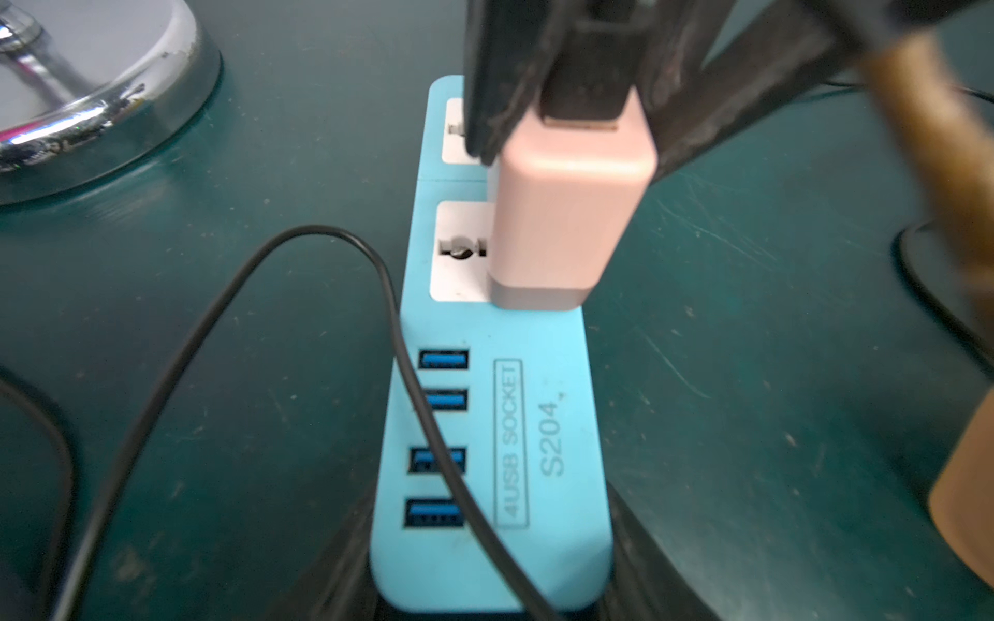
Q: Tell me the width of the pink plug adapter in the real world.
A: I'd estimate 2.7 cm.
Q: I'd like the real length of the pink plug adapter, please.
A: around 4.2 cm
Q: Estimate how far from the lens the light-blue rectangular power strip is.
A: Estimated at 7.6 cm.
